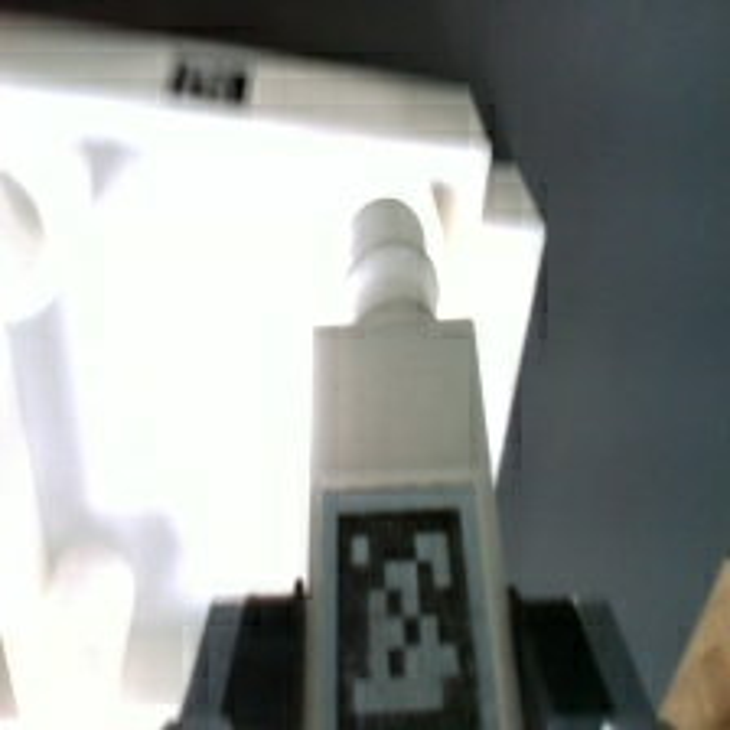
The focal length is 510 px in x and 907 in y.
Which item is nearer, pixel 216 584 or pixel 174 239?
pixel 174 239

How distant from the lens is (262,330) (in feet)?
0.628

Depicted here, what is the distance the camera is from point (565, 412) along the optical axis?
0.734 ft

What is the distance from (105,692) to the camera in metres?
0.245

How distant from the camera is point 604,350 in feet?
0.708

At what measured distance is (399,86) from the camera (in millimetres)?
164

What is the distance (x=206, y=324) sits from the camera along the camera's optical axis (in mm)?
188

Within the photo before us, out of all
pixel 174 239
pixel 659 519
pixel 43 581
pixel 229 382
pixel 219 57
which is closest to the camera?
pixel 219 57

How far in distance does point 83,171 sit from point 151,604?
0.119 m

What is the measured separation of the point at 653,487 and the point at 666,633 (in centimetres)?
6.8

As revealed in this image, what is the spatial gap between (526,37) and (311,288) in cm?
8.7

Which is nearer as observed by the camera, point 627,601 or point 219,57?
point 219,57

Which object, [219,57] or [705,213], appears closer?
[219,57]

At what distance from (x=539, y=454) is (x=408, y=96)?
116 millimetres

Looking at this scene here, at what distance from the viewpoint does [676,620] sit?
0.279 metres

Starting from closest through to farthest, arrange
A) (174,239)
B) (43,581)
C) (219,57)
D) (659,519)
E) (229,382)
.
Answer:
(219,57), (174,239), (229,382), (43,581), (659,519)

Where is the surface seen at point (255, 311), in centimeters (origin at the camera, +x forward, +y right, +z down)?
(18.8, -4.2, -1.0)

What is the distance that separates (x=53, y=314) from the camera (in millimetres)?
183

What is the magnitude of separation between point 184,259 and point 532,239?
11.8 centimetres

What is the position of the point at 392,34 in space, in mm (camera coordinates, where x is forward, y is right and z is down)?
(162, 7, -58)

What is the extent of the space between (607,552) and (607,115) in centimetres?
13.1

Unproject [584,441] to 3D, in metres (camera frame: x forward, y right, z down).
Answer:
(0.231, 0.096, 0.021)

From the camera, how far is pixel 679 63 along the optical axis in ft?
0.581
